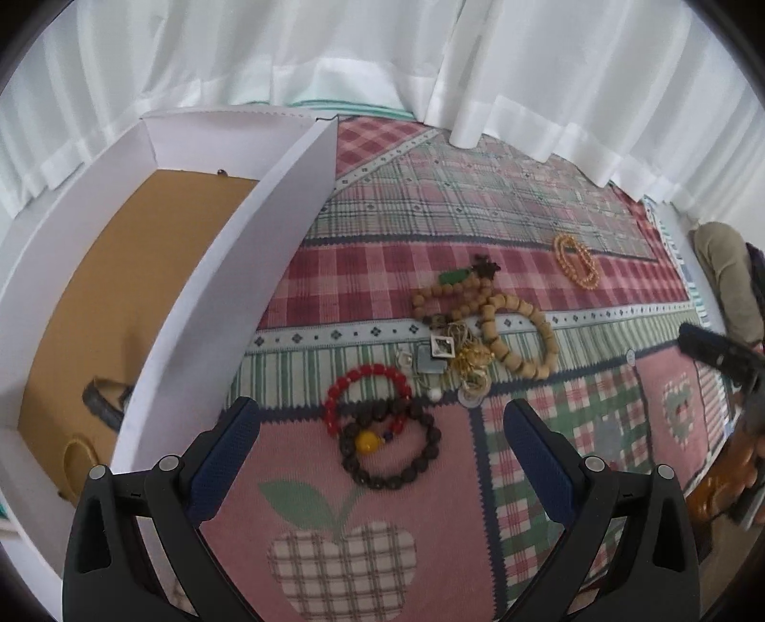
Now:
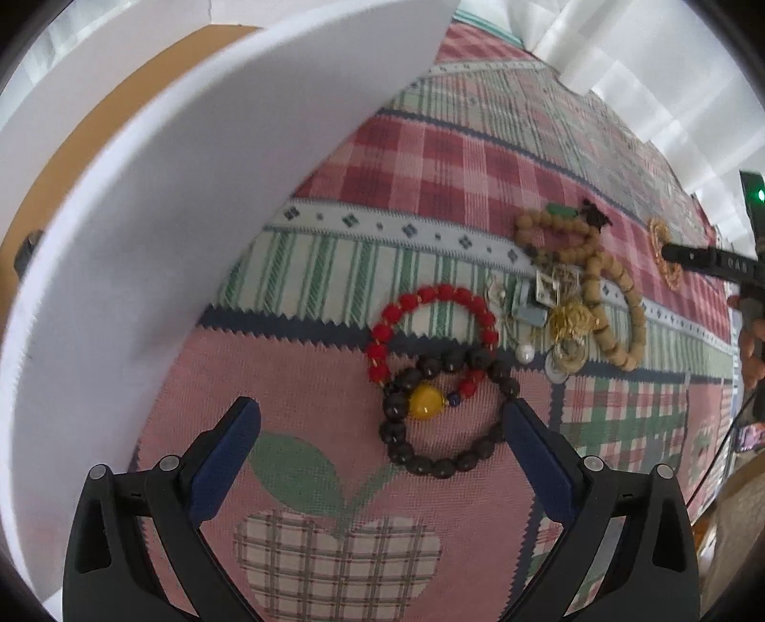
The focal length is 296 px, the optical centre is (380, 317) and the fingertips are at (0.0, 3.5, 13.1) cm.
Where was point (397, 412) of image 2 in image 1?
[349, 451]
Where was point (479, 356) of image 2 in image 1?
[396, 405]
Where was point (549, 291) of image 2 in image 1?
[444, 346]
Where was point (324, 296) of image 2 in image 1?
[291, 391]
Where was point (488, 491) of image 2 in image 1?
[436, 493]
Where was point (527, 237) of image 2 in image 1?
[421, 312]
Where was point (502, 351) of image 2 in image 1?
[417, 398]
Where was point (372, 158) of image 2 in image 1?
[302, 287]
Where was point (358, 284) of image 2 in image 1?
[310, 378]
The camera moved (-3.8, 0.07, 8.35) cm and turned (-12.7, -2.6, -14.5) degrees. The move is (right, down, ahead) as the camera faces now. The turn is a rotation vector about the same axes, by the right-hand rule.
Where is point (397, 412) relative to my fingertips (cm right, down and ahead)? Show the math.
In image 1: (349, 451)
Lens distortion: too large to triangulate
Depth by eye ≈ 12.5 cm
Right of the camera ≈ 0.8 cm
Down from the camera ≈ 4.2 cm
Offset = (right, down, depth) − fingertips = (0.8, 4.2, 12.5) − (0.0, 3.5, 13.1) = (0.8, 0.7, -0.6) cm
Between the fingers? yes
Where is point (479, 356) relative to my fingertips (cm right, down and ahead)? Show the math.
In image 1: (396, 405)
Lens distortion: small
Corrected for the turn = (396, 405) rotated by (12.7, 2.6, 14.5) degrees = (395, 341)
Parallax in x = 395 − 479 = -84 px
Pixels from centre = 395 − 380 = 15 px
Depth = (focal length × move right − pixels from centre × move ahead) ÷ parallax = (296 × (-3.8) − 15 × 8.35) ÷ (-84) = (-1124.8 − 125.25) ÷ (-84) = -1250.05 ÷ (-84) = 14.9 cm
Right of the camera ≈ 5.2 cm
Down from the camera ≈ 2.0 cm
Offset = (right, down, depth) − fingertips = (5.2, 2.0, 14.9) − (0.0, 3.5, 13.1) = (5.2, -1.5, 1.8) cm
Between the fingers? no
